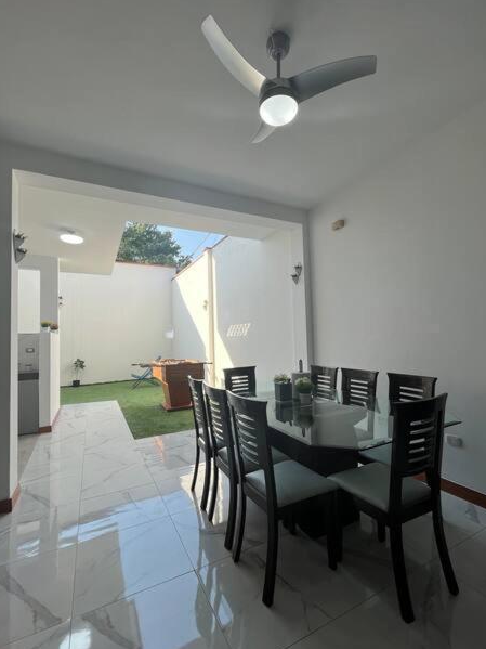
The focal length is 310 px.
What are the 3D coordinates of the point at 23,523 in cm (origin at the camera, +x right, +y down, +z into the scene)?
(-160, 145, 228)

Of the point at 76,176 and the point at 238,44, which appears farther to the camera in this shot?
the point at 76,176

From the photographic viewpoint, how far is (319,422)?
205 cm

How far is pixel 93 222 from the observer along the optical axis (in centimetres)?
408

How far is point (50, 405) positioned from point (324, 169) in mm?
4745

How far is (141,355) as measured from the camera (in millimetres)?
10524

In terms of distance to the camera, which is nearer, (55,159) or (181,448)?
(55,159)

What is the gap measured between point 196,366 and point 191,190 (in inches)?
130

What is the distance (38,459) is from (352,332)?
3782 mm

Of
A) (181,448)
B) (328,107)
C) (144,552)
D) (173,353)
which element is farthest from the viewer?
(173,353)

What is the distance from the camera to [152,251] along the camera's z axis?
14488mm

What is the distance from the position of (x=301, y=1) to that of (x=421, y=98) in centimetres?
118

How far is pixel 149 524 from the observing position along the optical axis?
219 cm

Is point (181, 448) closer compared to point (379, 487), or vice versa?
point (379, 487)

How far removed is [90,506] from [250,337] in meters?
3.69

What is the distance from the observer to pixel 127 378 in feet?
33.4

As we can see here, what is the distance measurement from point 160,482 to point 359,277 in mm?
2846

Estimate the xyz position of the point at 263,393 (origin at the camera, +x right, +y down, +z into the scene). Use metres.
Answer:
(0.21, 0.70, 3.13)

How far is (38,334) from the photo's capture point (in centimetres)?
491

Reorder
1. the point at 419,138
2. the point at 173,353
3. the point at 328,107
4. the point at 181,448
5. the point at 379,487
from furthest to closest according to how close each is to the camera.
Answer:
the point at 173,353
the point at 181,448
the point at 419,138
the point at 328,107
the point at 379,487

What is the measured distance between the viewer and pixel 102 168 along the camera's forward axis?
2.96 m

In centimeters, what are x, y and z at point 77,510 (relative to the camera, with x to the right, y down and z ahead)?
(-129, 145, 243)

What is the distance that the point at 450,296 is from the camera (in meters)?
2.48
